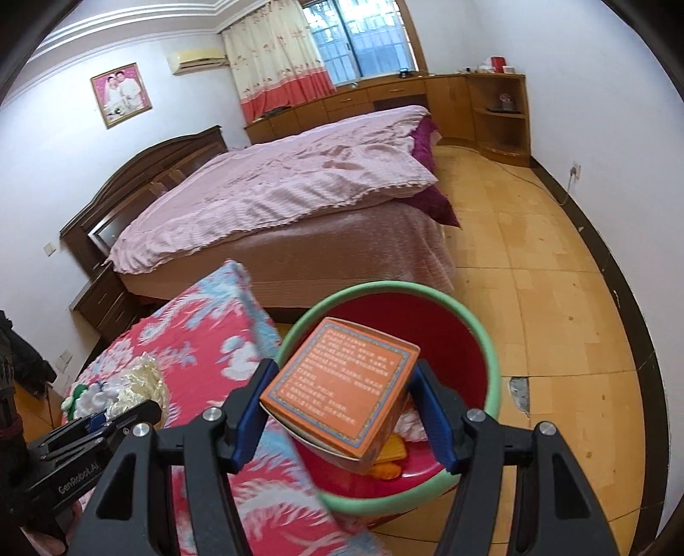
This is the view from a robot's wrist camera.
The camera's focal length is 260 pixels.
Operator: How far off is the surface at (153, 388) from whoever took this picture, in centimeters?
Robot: Around 15 cm.
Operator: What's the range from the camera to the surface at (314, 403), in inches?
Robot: Around 3 in.
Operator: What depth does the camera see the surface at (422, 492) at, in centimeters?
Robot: Around 14 cm.
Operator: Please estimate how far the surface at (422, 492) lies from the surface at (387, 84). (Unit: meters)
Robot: Around 3.01 m.
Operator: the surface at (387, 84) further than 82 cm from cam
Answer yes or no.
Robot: Yes.
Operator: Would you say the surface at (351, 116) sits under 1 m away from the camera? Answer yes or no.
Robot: No.
